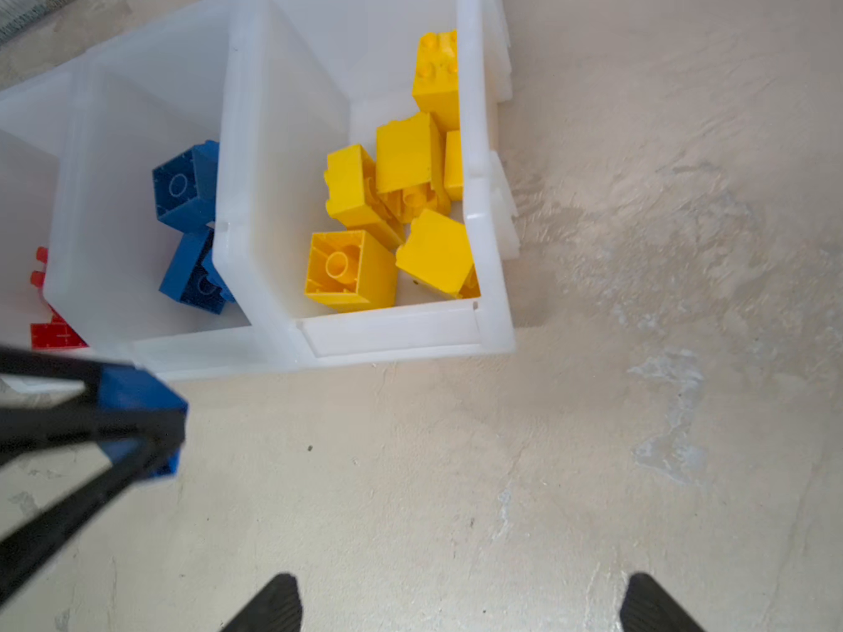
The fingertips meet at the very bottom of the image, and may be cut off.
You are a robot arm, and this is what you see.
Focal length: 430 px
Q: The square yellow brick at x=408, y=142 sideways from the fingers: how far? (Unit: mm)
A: 25 millimetres left
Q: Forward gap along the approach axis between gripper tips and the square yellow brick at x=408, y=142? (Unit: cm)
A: 18.6 centimetres
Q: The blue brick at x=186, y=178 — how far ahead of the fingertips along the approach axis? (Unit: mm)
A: 201 millimetres
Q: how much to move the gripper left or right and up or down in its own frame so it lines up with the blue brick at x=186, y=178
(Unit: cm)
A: 15.4 centimetres left; 6.6 centimetres up
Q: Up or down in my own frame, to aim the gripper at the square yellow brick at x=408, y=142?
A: up
